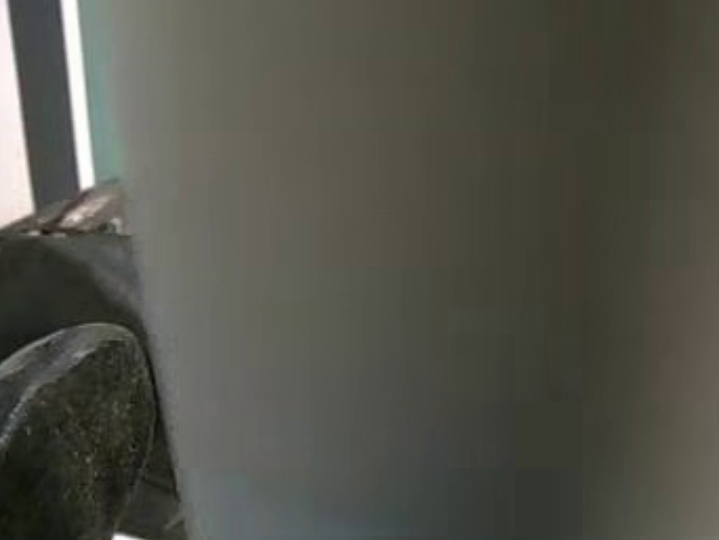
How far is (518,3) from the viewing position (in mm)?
45

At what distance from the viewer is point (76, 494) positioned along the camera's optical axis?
80 millimetres

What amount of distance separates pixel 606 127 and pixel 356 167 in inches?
0.59

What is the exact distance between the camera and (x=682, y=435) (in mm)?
66

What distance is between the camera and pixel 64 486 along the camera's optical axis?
7.7cm

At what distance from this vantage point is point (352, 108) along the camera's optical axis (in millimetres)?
51

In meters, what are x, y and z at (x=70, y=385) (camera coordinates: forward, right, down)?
(0.080, -0.028, 0.011)

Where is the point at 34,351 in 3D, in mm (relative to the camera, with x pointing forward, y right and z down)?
(87, -34, 9)

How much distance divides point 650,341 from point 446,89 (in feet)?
0.08

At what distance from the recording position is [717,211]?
0.05m

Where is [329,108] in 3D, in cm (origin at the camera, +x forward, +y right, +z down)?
(5.1, -0.2, -1.0)

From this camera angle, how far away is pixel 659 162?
0.05m

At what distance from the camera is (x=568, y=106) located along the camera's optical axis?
48 mm

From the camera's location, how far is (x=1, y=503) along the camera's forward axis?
0.07 m
